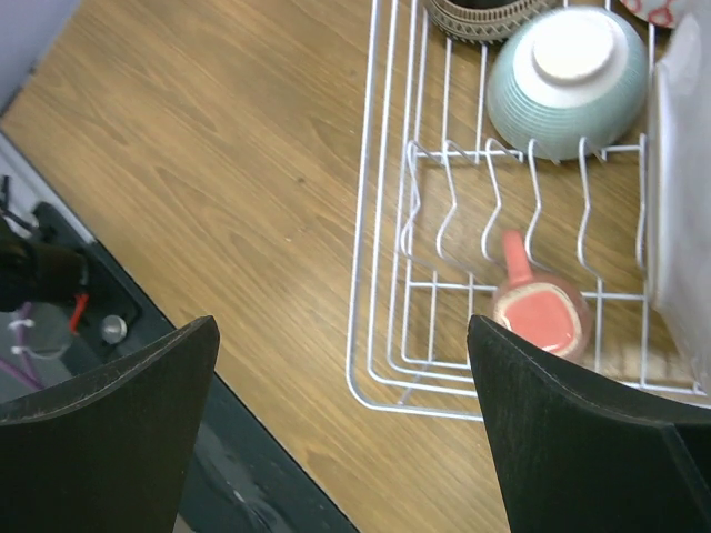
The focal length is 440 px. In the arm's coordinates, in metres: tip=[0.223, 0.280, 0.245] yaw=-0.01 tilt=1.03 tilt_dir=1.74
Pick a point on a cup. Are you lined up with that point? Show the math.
Cup: at (539, 305)
Spot straight below the gripper: (428, 326)
Error right in the image ≈ 0.076 m
Error up in the image ≈ 0.010 m
Image right, in the arm's axes = (cos(yaw), sin(yaw)) = (cos(-0.01), sin(-0.01)) = (1.000, -0.010)
Image up, in the arm's axes = (-sin(yaw), cos(yaw)) = (0.010, 1.000)
Move = error right * image right + error up * image up = 0.076 * (1.000, -0.010) + 0.010 * (0.010, 1.000) = (0.076, 0.009) m
Goal = tip + move = (0.223, 0.280) + (0.076, 0.009) = (0.299, 0.289) m
Distance to move = sqrt(0.076^2 + 0.009^2) = 0.077 m
Lined up (within 0.02 m)? 0.077 >= 0.02, so no
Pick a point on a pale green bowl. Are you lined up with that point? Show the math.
Pale green bowl: at (519, 117)
Spot straight below the gripper: (428, 326)
Error right in the image ≈ 0.076 m
Error up in the image ≈ 0.147 m
Image right, in the arm's axes = (cos(yaw), sin(yaw)) = (cos(-0.01), sin(-0.01)) = (1.000, -0.010)
Image up, in the arm's axes = (-sin(yaw), cos(yaw)) = (0.010, 1.000)
Move = error right * image right + error up * image up = 0.076 * (1.000, -0.010) + 0.147 * (0.010, 1.000) = (0.077, 0.146) m
Goal = tip + move = (0.223, 0.280) + (0.077, 0.146) = (0.300, 0.426) m
Distance to move = sqrt(0.077^2 + 0.146^2) = 0.165 m
Lined up (within 0.02 m)? 0.165 >= 0.02, so no
